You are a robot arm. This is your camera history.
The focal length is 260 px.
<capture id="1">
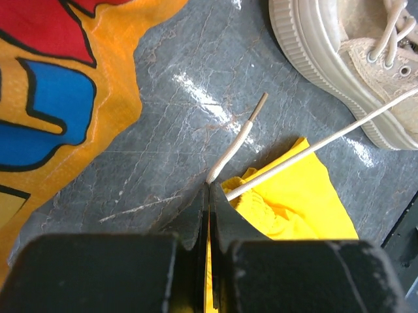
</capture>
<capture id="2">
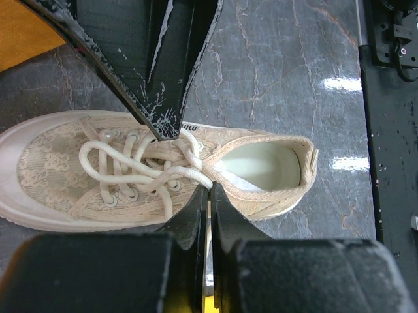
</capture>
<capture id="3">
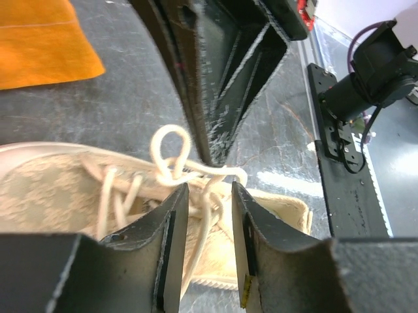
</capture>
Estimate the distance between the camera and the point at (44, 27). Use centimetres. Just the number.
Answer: 18.4
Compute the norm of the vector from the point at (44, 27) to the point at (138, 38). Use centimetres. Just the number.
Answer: 13.7
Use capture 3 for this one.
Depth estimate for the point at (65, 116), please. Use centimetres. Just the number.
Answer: 22.6
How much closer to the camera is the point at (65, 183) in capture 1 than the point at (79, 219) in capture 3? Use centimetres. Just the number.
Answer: 4.7
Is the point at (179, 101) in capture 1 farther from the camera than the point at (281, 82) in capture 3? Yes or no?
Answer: No
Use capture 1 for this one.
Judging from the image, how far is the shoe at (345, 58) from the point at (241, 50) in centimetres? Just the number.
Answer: 8.4
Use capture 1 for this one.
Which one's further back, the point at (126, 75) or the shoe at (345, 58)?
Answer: shoe at (345, 58)
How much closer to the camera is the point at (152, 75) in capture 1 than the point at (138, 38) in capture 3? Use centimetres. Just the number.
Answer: 11.6
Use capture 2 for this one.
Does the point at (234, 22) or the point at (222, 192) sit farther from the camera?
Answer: point at (234, 22)
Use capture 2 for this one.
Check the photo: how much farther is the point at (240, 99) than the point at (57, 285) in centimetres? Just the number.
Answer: 24.0
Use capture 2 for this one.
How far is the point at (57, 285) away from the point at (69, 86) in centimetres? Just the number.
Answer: 24.9
